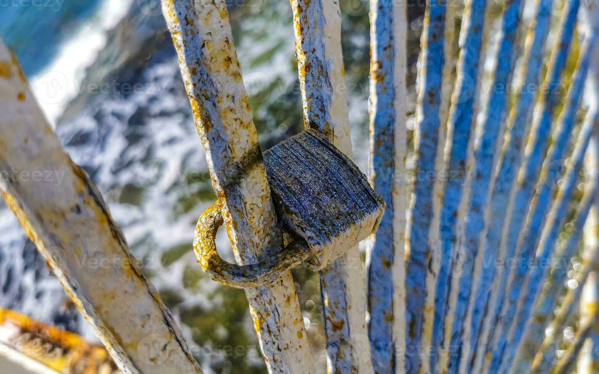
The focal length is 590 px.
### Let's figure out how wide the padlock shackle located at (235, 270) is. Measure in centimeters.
3.3 cm.

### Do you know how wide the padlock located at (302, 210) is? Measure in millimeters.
42 mm.

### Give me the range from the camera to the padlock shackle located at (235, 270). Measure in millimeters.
174 mm.

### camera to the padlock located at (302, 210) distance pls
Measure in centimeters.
18.7 cm.

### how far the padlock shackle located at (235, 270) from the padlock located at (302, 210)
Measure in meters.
0.029 m.

